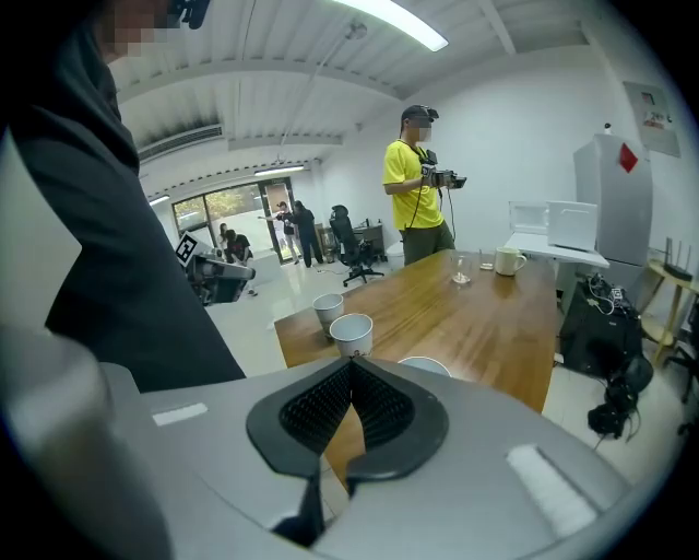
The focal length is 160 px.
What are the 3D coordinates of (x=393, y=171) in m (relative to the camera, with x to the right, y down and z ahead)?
(0.248, -0.602, 0.851)

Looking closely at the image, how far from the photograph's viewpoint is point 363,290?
0.607m

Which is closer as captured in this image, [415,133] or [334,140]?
[415,133]

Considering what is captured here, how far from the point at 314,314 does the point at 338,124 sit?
3837 millimetres

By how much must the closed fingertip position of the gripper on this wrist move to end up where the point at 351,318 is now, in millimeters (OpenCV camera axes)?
(7, 31, 199)

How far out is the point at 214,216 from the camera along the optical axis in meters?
3.766

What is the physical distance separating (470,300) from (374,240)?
6.728ft

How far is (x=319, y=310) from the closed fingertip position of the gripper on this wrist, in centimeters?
25.3

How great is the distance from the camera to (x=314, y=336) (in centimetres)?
40.0

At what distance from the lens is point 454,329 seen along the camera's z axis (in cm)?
32.4

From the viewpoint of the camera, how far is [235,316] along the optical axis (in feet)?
7.114

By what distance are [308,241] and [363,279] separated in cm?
207.0

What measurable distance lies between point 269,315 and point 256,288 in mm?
1479

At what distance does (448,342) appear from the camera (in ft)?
0.969

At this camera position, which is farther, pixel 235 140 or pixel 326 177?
pixel 326 177

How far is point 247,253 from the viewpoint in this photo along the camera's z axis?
126.11 inches

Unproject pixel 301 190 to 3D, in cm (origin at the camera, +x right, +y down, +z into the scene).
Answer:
(-159.2, -271.5, 488.0)

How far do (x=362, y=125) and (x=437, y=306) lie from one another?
3.829 metres

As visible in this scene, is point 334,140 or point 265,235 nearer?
point 334,140

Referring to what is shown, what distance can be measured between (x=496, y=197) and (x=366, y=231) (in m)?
2.191

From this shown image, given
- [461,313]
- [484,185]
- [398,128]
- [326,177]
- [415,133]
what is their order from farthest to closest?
[326,177]
[398,128]
[484,185]
[415,133]
[461,313]

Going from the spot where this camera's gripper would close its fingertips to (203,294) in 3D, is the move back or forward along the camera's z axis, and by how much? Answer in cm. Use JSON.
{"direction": "forward", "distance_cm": 17.3}

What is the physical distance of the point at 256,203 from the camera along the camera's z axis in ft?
14.305

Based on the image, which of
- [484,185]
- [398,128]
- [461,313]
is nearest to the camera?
[461,313]

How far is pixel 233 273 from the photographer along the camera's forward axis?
0.974 ft

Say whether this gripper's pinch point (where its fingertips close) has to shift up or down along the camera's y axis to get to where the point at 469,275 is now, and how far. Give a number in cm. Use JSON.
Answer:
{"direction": "up", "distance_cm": 5.1}

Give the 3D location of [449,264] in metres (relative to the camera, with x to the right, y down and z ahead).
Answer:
(0.459, -0.049, 0.701)
